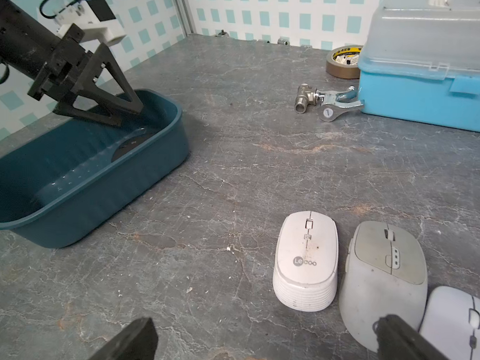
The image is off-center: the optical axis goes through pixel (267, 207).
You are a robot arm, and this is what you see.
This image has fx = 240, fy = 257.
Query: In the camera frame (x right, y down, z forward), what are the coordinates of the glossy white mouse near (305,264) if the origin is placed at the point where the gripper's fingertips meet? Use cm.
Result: 3.4, 0.2, 11.5
